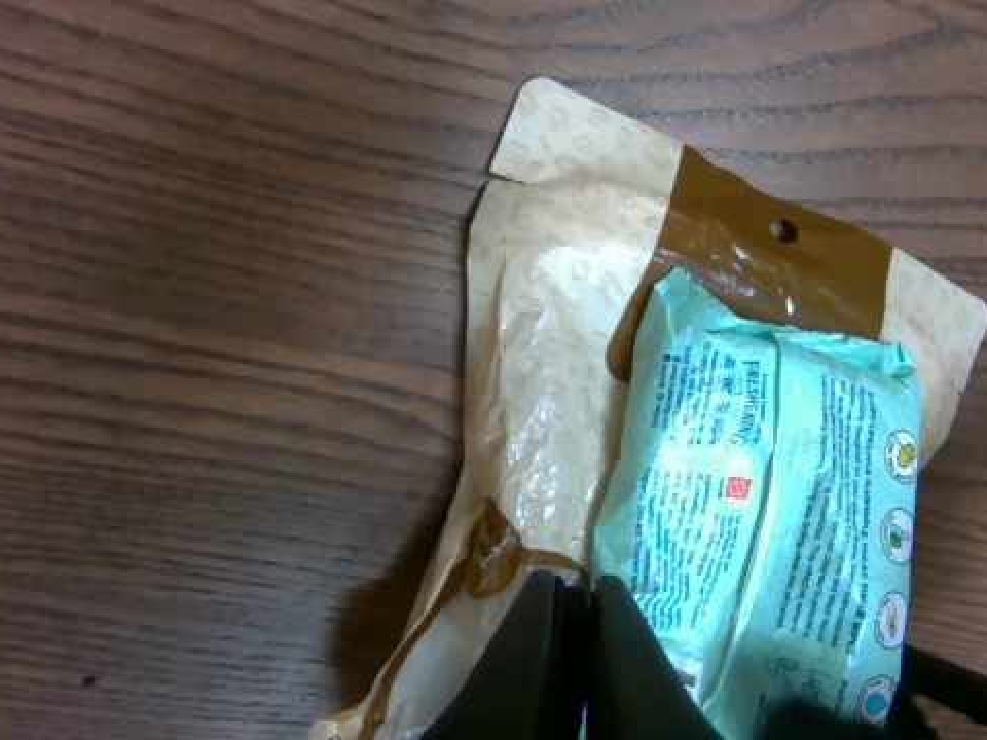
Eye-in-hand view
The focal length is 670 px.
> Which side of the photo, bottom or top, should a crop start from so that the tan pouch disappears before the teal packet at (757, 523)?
top
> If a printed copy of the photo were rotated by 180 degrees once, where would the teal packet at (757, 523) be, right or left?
left
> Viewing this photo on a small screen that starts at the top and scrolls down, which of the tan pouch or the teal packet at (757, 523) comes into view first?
the tan pouch
